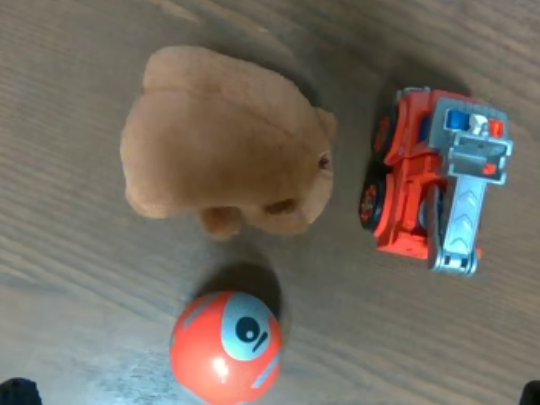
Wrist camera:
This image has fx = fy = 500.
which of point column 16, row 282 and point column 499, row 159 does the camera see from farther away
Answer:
point column 16, row 282
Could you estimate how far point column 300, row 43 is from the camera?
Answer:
12.6 inches
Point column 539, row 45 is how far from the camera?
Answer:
13.1 inches
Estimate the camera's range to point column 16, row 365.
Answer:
10.9 inches
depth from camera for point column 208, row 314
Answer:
9.4 inches
